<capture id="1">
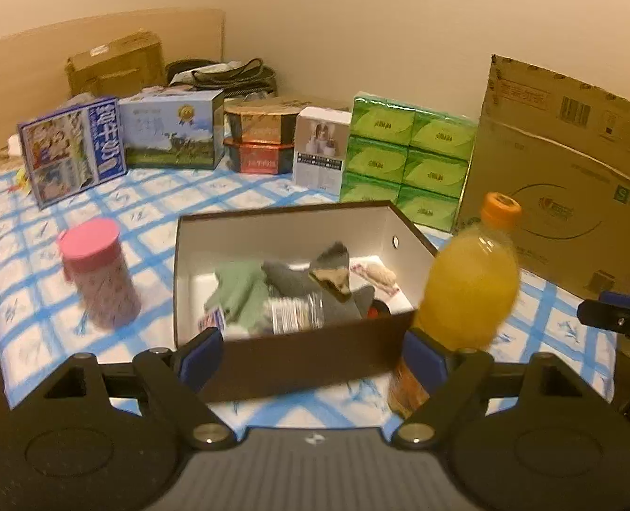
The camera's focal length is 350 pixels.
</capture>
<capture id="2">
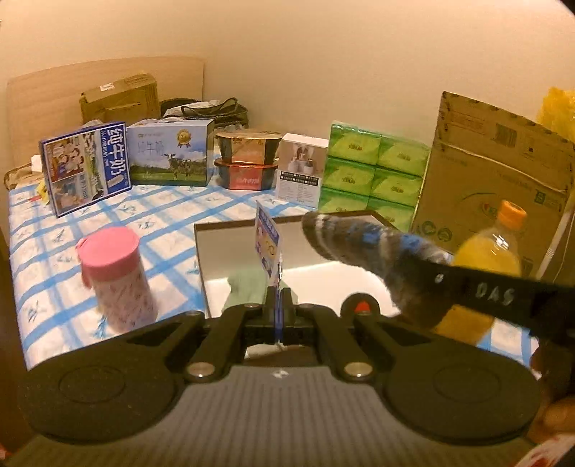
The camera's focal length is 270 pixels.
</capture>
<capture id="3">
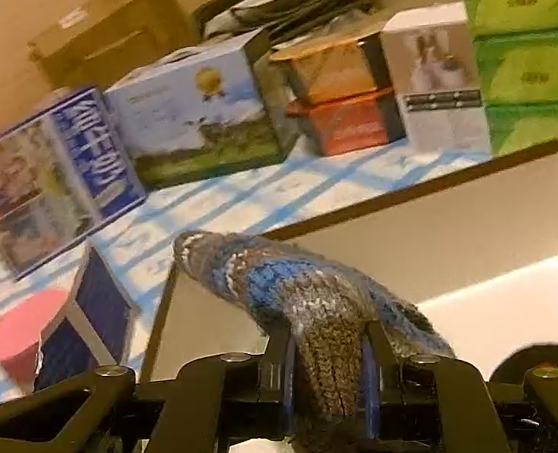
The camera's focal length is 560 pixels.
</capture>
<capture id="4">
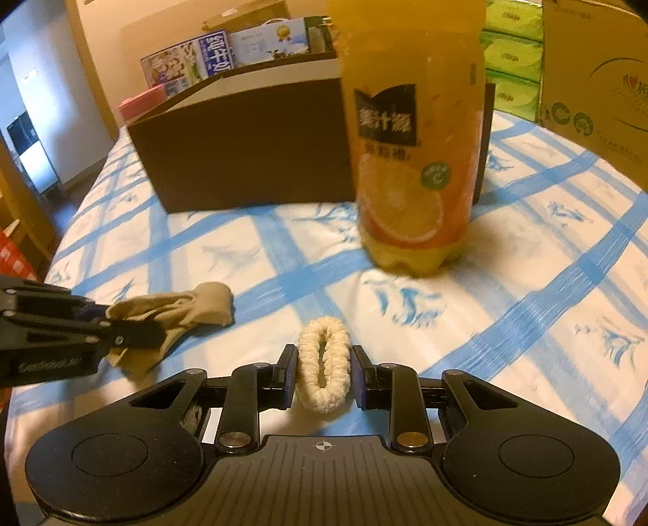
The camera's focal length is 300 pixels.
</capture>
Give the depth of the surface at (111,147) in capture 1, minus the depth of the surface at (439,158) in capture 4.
0.645 meters
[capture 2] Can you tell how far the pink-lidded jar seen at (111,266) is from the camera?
0.274 meters
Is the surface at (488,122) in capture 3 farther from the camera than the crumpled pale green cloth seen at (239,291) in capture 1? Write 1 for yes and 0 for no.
1
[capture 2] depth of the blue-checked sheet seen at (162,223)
0.613 meters
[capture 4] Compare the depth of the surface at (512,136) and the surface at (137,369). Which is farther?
the surface at (512,136)
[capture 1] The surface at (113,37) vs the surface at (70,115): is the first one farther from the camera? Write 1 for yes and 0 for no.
1
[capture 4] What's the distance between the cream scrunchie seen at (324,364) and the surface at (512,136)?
0.439 meters
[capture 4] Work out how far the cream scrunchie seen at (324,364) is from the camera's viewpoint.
0.136 meters
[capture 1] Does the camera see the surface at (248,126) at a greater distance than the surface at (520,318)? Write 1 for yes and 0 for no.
1
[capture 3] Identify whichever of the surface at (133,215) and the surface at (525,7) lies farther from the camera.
the surface at (133,215)
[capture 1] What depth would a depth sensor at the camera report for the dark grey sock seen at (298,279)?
0.480 meters
